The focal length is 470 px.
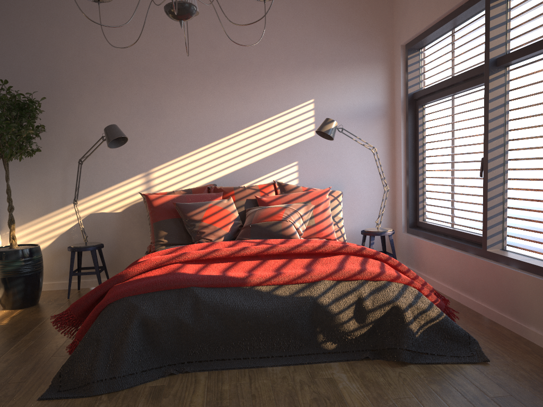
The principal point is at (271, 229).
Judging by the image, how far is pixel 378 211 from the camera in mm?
5165

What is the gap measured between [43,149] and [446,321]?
4.09 metres

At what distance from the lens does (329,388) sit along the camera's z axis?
2.43 metres

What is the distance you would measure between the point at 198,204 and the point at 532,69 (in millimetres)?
2778

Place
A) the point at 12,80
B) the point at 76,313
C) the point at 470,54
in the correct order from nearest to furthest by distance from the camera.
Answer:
the point at 76,313 < the point at 470,54 < the point at 12,80

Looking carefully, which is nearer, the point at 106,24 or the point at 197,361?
the point at 197,361

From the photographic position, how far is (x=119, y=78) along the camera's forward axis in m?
4.73

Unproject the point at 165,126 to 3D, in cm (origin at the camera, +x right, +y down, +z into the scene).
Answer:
(-109, -105, 483)

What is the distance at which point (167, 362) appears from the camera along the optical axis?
2714 millimetres

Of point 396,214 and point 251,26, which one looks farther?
point 396,214

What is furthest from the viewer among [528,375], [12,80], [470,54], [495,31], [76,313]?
[12,80]

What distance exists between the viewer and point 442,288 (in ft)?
13.5

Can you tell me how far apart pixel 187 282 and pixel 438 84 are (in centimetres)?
297

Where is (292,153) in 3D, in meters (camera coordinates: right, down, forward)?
(0.22, -0.81, 4.99)

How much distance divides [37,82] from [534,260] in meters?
4.65

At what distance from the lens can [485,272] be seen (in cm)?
344

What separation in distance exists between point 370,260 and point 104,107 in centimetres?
320

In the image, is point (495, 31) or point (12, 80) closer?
point (495, 31)

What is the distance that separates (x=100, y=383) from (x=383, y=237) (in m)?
3.28

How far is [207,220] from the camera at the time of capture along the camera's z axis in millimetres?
4137

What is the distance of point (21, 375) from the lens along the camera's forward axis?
2768 millimetres

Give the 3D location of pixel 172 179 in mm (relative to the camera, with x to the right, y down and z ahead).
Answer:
(-1031, -521, 4897)

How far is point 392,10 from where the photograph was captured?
16.2ft
